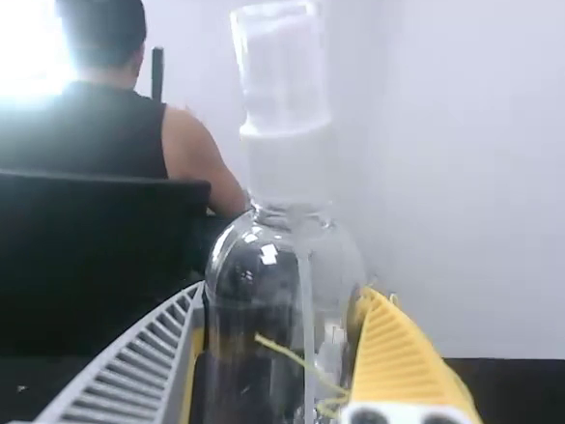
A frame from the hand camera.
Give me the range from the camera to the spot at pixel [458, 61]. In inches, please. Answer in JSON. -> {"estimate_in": 49.8}
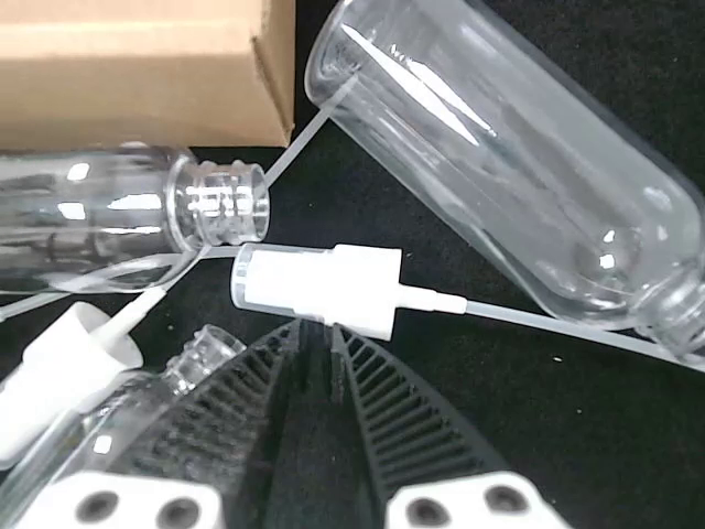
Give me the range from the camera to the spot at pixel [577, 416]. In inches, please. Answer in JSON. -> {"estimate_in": 6.6}
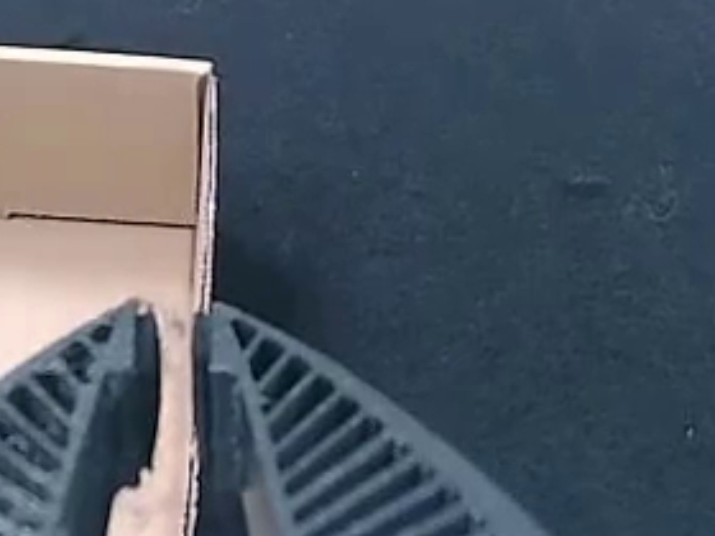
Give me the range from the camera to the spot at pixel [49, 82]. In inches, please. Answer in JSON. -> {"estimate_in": 10.0}
